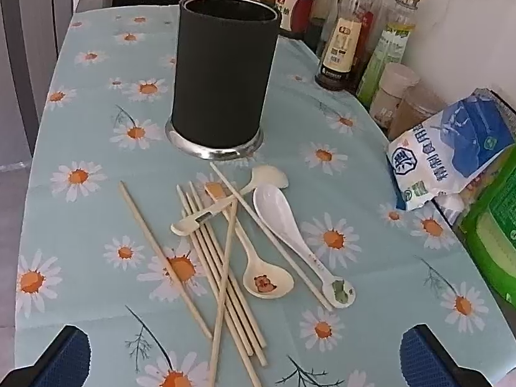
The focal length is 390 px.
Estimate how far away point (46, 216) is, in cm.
34.6
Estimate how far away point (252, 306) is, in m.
0.322
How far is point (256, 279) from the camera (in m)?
0.337
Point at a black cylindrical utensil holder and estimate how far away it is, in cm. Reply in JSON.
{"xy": [228, 35], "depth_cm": 33.1}
